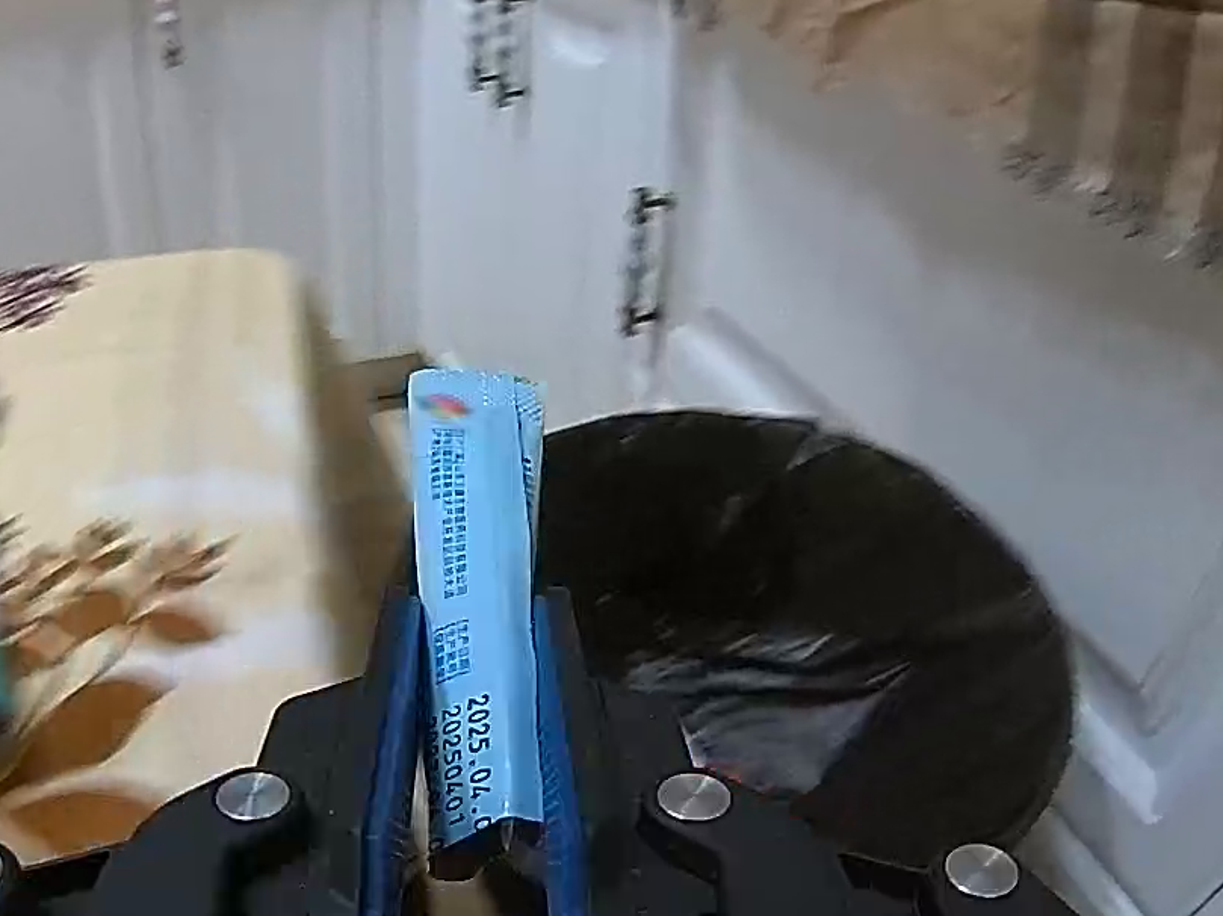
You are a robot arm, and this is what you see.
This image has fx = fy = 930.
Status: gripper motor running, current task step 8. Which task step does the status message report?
Step 8
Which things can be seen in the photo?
A slim printed packet, a gripper, a bin with a black liner, white cabinets with handles, a leaf-patterned surface and a fringed brown cloth.
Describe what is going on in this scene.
A gripper is holding a slim light blue packet with printed text between its jaws. Behind it is a round bin lined with a black bag, standing in front of white cabinets. A cream cloth or cover with a leaf pattern is on the left, and a brown fringed fabric hangs at the top right.
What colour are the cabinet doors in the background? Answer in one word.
White
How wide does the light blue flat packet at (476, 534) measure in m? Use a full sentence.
A gripper closing on the light blue flat packet at (476, 534) needs an opening of about 0.014 meters.
